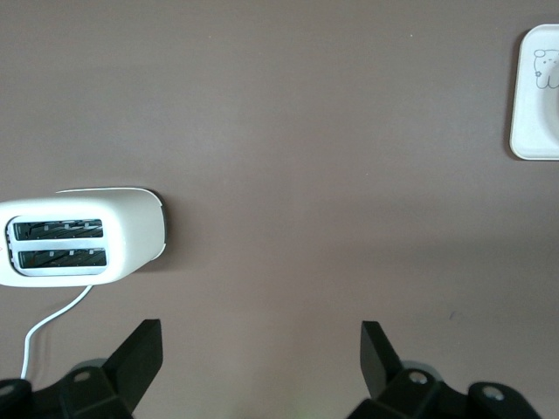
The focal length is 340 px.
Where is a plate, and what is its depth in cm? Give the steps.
Pixel: (534, 131)
Edges: (534, 28), (534, 159)
Size in pixels = 159 - 28 = 131 px
Actual size ≈ 21.5 cm
Depth = focal length * actual size / size in pixels = 340 * 21.5 / 131 = 55.8 cm
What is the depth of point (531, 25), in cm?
56.5
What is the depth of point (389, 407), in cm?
8.7
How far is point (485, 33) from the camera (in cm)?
56.9
